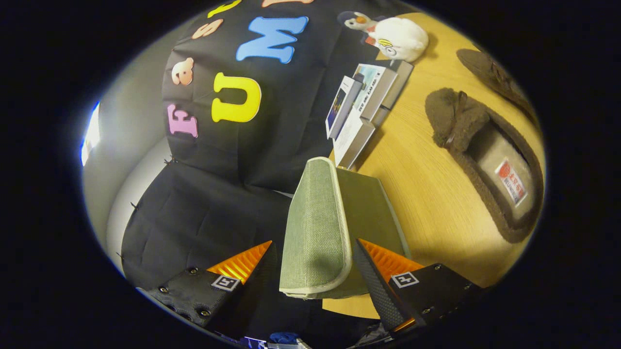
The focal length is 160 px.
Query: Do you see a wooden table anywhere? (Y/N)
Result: Y
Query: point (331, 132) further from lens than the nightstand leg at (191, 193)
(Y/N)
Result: I don't see a nightstand leg.
